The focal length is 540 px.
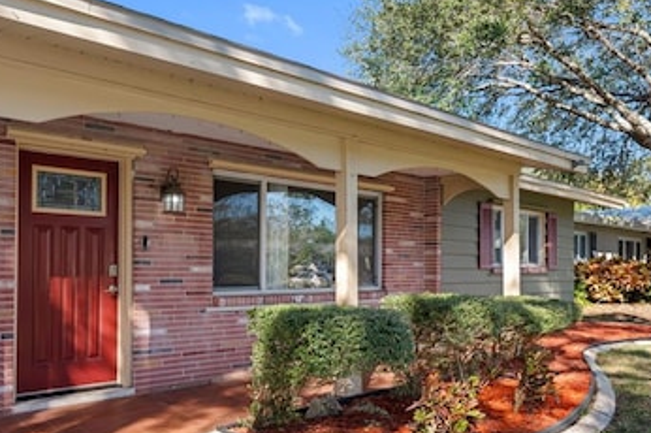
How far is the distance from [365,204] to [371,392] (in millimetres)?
3115

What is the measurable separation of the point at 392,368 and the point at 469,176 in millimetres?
2937

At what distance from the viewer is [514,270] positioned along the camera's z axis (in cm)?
685

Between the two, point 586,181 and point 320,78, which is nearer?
point 320,78

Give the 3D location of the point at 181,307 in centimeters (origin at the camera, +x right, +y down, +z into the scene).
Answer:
(-140, 88, 501)

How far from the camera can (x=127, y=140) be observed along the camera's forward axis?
469cm

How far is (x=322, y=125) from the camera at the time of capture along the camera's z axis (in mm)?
4649

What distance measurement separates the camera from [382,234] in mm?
7331

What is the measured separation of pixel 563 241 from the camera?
11.2m

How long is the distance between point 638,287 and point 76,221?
14224mm

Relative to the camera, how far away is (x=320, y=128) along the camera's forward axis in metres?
4.64

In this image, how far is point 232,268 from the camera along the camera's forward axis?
18.4 feet

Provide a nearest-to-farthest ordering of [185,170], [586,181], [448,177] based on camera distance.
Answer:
[185,170], [448,177], [586,181]

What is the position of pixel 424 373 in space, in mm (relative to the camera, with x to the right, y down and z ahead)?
(794, 1304, 4495)

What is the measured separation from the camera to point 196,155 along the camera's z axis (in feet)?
17.2

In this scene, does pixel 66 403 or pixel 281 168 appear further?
pixel 281 168

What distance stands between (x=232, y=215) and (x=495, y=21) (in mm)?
6565

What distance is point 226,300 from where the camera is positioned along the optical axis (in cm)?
543

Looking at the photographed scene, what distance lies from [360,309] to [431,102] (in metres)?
8.40

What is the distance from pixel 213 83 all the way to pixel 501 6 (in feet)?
25.9

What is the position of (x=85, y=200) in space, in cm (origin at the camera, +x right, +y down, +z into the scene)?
(-212, -14, 453)

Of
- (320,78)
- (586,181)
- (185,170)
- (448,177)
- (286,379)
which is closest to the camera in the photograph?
(286,379)

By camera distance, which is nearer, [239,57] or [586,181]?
[239,57]
